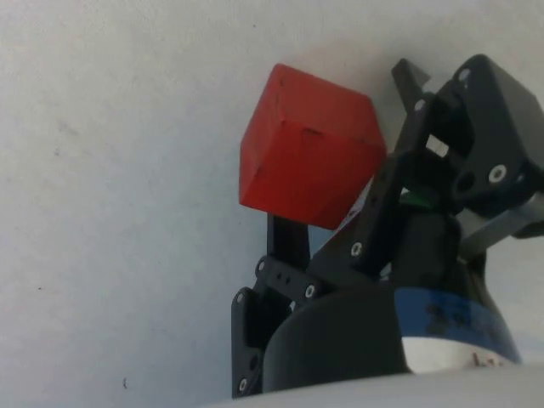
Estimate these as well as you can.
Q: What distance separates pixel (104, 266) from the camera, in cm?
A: approx. 32.3 centimetres
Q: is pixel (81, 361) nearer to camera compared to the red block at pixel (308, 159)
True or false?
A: false
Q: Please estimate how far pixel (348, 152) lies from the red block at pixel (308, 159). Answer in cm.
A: approx. 1.6 centimetres
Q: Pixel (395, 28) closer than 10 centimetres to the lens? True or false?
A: false
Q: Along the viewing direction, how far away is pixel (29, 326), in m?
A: approx. 0.361 metres
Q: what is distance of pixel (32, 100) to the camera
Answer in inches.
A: approx. 9.6 inches
